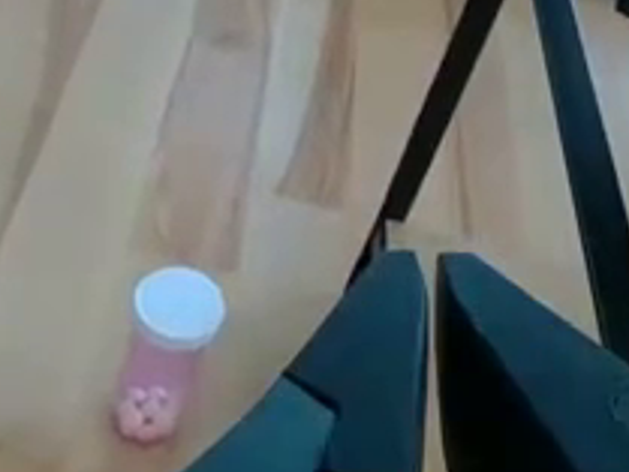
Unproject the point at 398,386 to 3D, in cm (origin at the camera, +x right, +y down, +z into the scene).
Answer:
(0.6, 1.1, 7.5)

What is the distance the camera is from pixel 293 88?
0.471 m

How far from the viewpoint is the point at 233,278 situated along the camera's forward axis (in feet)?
1.246

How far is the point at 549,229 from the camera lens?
17.87 inches

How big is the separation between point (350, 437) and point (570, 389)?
0.059 ft

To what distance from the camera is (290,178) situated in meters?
0.428

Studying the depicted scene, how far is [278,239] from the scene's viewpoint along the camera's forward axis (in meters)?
0.401

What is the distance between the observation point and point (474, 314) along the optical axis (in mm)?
90

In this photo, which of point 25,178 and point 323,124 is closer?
point 25,178

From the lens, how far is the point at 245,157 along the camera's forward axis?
0.429 metres

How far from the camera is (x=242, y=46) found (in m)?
0.481

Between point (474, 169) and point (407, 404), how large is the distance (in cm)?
40.4

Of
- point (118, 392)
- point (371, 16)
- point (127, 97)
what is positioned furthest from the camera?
point (371, 16)

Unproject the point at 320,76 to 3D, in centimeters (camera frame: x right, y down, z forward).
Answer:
(0.3, -8.0, 48.4)

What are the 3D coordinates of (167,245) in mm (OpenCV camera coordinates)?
(-56, 3, 382)

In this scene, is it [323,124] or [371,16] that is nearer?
[323,124]

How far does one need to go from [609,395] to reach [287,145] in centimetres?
37.3

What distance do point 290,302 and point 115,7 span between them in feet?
0.617

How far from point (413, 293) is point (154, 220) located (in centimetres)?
30.3

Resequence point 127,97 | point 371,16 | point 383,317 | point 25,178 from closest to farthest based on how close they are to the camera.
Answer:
point 383,317 < point 25,178 < point 127,97 < point 371,16

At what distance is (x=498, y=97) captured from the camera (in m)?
0.518

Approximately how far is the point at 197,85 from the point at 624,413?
397 millimetres

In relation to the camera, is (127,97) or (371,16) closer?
(127,97)
